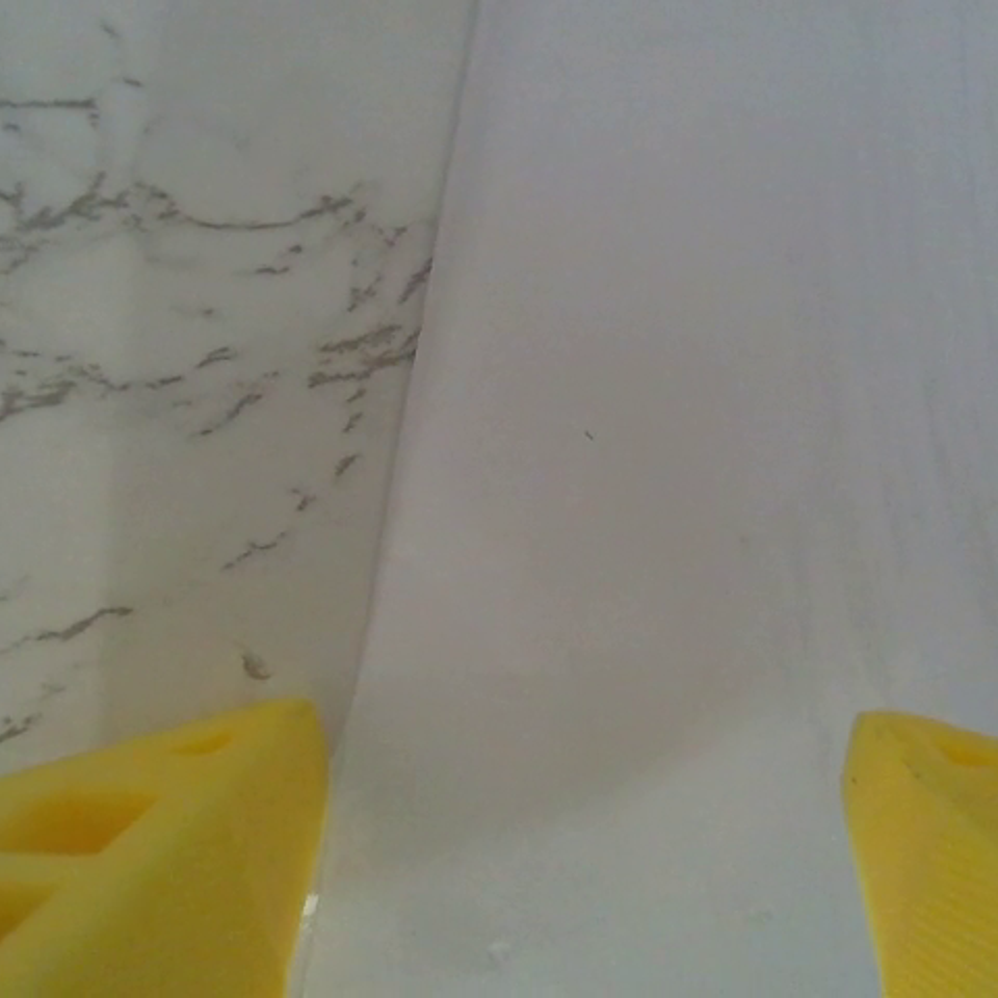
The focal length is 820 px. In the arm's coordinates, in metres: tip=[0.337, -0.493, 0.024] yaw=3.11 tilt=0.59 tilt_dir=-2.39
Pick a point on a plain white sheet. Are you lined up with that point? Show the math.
Plain white sheet: at (811, 416)
Going straight down, the gripper lands at: (558, 722)
Gap right in the image ~ 0.037 m
Gap up in the image ~ 0.038 m
Image right, in the arm's axes = (cos(yaw), sin(yaw)) = (cos(3.11), sin(3.11)) = (-1.000, 0.032)
Image up, in the arm's axes = (-sin(yaw), cos(yaw)) = (-0.032, -1.000)
Move = gap right * image right + gap up * image up = 0.037 * (-1.000, 0.032) + 0.038 * (-0.032, -1.000) = (-0.038, -0.037) m
Target = tip + move = (0.337, -0.493) + (-0.038, -0.037) = (0.299, -0.530) m
Length of the move = sqrt((-0.038)**2 + (-0.037)**2) = 0.053 m
Lined up (within 0.02 m)? 0.053 >= 0.02, so no
